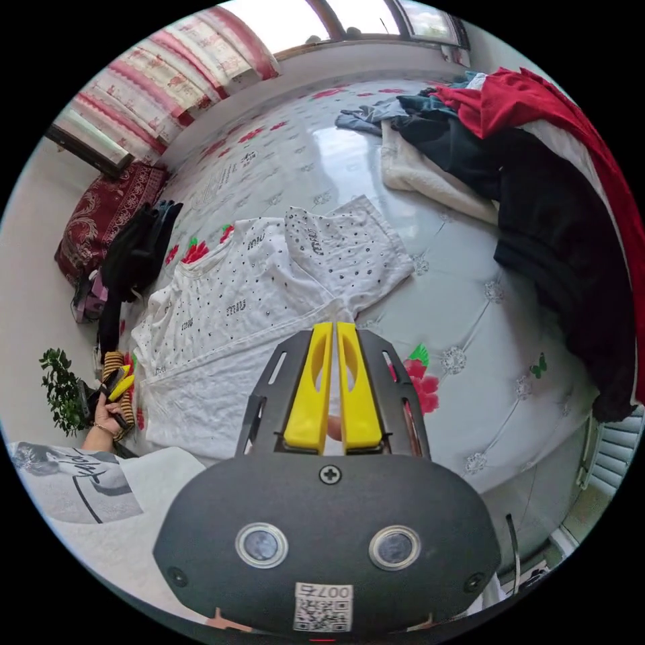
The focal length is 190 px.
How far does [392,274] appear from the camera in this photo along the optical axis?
26.2cm

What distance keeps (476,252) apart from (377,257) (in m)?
0.171

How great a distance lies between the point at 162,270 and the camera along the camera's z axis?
1.743 feet

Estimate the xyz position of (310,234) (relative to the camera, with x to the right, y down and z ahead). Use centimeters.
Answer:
(-2.2, -16.3, 30.1)

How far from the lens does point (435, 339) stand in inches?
9.08

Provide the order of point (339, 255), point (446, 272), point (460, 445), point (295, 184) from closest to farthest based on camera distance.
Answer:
point (460, 445)
point (446, 272)
point (339, 255)
point (295, 184)

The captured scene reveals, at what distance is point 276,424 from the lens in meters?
0.063

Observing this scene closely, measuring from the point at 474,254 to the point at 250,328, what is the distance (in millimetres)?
403

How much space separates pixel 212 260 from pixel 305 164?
0.360 m

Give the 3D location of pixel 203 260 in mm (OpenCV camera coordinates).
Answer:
(-322, -183, 427)

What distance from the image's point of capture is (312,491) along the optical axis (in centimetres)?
4.0

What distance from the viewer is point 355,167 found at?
34.4 cm

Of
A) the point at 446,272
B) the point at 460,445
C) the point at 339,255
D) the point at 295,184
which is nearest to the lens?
the point at 460,445

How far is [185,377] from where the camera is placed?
36.2cm

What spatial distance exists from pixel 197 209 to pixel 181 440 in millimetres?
778

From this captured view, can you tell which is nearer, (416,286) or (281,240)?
(416,286)

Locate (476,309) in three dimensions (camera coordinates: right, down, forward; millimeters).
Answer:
(222, -27, 218)

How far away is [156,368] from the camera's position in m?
0.410

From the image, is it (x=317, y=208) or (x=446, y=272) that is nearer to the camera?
(x=446, y=272)

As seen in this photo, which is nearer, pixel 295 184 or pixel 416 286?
pixel 416 286

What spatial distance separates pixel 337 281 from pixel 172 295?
0.487 meters

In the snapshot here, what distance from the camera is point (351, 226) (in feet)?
1.009

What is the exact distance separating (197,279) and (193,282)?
0.59 inches
